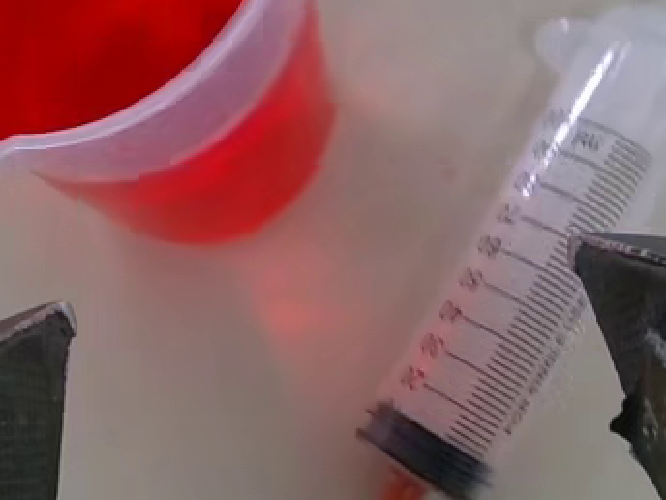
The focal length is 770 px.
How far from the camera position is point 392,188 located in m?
0.212

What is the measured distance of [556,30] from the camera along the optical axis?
218mm

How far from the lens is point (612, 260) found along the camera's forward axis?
9.4 cm

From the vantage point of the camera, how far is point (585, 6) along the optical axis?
21.9 centimetres

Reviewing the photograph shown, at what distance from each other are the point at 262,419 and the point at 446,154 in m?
0.087

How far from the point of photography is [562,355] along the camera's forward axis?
0.194 meters

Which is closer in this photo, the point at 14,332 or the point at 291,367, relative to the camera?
the point at 14,332

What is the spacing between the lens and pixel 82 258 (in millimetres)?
217

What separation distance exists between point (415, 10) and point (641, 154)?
74 millimetres

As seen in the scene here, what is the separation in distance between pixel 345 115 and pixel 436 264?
0.050 meters

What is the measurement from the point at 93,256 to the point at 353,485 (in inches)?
3.79

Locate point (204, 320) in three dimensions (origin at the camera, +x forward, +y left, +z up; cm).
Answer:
(21.0, 3.6, -2.0)

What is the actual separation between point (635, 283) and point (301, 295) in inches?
5.03

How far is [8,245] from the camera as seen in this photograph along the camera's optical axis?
0.219 m

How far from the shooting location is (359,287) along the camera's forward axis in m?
0.206

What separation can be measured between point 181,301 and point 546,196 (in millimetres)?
102

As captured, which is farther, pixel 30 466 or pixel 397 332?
pixel 397 332

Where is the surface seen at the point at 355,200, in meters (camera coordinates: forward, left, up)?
(0.212, -0.006, 0.013)

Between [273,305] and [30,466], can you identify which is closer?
[30,466]

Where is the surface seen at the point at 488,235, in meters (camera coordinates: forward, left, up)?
(0.204, -0.040, 0.004)

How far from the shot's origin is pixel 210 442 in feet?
0.668
